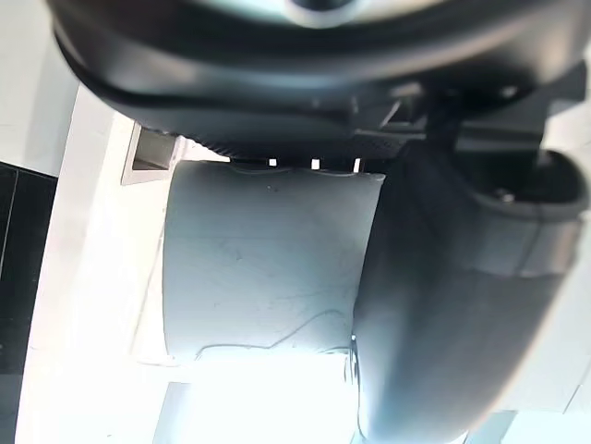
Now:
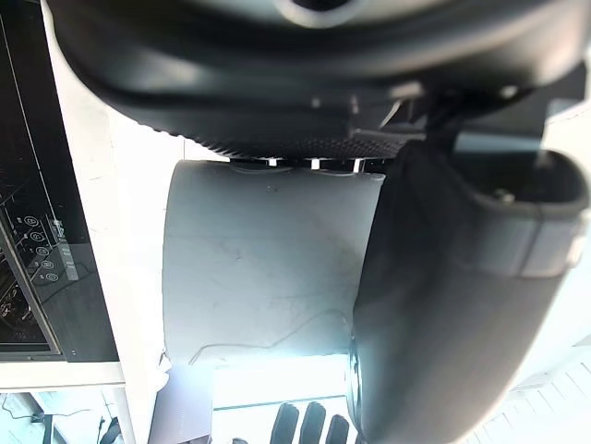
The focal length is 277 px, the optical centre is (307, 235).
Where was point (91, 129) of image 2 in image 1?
[106, 234]
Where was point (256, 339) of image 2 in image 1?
moved
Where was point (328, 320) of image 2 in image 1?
moved
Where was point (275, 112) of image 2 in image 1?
on the gripper
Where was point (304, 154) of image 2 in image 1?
on the gripper
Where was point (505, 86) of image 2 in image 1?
on the gripper
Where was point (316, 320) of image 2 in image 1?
moved
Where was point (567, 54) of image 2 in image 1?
on the gripper
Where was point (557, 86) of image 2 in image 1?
on the gripper
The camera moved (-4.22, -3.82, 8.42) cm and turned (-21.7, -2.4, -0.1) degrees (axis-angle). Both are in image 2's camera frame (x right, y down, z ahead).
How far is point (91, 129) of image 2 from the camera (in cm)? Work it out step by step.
In image 1: (106, 234)
Lens distortion: small
Without the rotation = (106, 234) rotated by (21.7, 2.4, 0.1) degrees = (109, 125)
Disparity in x = 109 − 91 = 18 px
Pixels from centre = 109 − 307 = -198 px
Depth = (focal length × move right − pixels from centre × move ahead) / disparity = (277 × (-4.22) − (-198) × 8.42) / 18 = (-1168.94 − (-1667.16)) / 18 = 498.22 / 18 = 27.7 cm
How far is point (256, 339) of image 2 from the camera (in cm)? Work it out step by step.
In image 1: it moved, so can't triangulate
Estimated depth ≈ 7.8 cm
